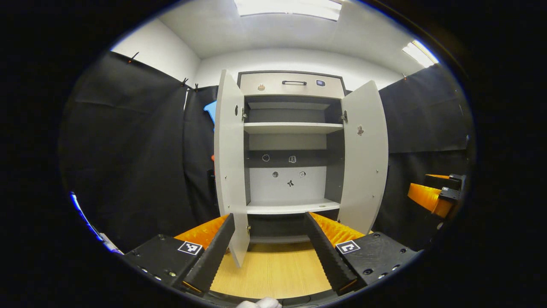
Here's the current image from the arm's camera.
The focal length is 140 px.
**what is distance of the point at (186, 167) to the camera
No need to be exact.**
Approximately 933mm

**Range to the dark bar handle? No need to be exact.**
Approximately 512mm

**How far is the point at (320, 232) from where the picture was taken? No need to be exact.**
Approximately 101mm

